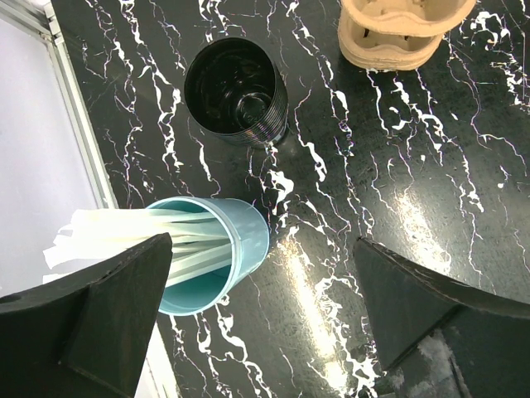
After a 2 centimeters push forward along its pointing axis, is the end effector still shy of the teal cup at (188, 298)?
yes

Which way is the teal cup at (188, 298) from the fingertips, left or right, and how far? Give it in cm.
About 7.4 centimeters left.

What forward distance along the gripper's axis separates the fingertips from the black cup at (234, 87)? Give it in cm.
24.6 centimeters forward.

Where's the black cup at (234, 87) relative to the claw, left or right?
Left, I think.

